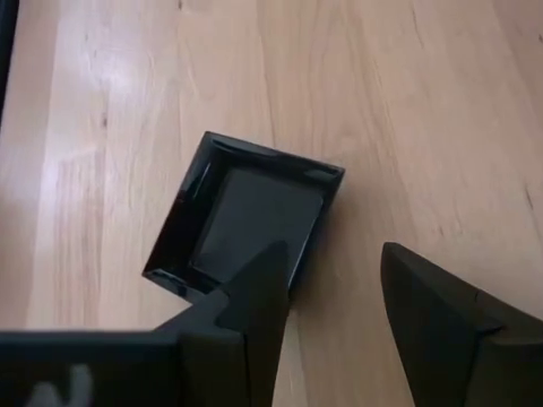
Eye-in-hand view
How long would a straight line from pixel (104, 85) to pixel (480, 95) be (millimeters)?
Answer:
I get 193 mm.
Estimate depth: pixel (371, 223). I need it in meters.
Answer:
I'd say 0.130 m.
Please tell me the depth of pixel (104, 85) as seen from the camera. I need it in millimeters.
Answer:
That's 215 mm.
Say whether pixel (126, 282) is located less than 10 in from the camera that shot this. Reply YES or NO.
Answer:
YES
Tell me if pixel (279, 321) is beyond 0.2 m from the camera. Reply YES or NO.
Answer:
NO
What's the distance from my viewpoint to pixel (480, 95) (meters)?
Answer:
It's about 0.127 m away.
